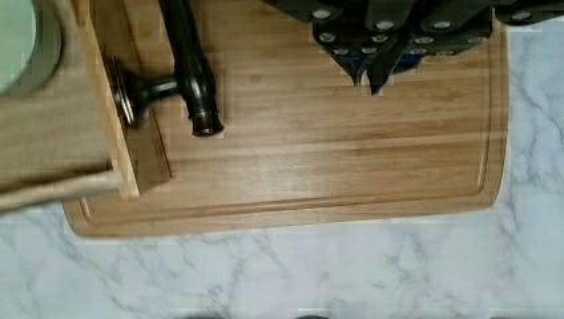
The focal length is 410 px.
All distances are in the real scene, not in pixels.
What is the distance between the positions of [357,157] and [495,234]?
16.3 cm

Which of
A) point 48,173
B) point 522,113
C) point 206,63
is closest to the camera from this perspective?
point 206,63

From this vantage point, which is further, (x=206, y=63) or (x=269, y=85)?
(x=269, y=85)

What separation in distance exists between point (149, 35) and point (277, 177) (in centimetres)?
17.1

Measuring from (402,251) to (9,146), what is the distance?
37.3 cm

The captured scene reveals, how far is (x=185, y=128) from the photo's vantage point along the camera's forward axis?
374 millimetres

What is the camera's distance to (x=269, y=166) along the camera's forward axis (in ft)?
1.249

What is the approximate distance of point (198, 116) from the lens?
0.302 meters

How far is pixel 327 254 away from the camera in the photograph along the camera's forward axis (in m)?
0.406

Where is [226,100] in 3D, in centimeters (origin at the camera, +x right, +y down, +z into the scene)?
(-5.6, -5.0, 37.5)

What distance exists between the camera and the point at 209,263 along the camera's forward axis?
1.318 feet

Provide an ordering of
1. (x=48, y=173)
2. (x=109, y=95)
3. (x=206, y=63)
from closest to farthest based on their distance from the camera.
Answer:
(x=109, y=95), (x=206, y=63), (x=48, y=173)

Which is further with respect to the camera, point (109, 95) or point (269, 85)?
point (269, 85)

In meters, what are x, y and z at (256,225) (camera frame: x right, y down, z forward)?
(-0.030, 0.065, 0.384)

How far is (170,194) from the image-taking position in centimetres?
37.8

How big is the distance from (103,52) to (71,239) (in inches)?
8.23

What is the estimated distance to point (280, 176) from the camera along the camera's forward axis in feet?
1.253

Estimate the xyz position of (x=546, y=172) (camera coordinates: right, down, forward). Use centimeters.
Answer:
(25.5, 1.7, 40.7)

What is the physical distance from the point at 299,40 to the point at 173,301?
0.911 ft

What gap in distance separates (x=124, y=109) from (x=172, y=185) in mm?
115

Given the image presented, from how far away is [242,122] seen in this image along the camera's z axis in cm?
37.7

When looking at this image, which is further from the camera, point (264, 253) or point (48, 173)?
point (264, 253)

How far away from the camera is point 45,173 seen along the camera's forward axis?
35.6cm
